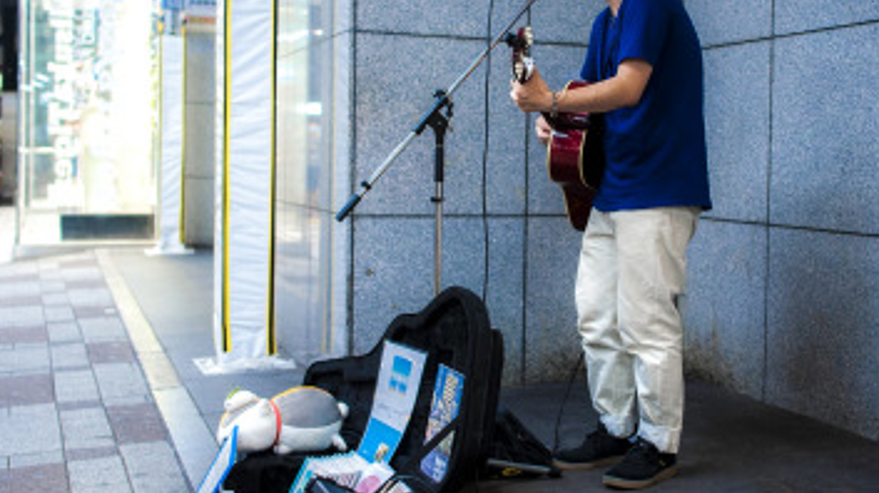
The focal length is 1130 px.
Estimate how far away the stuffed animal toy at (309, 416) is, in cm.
365.0
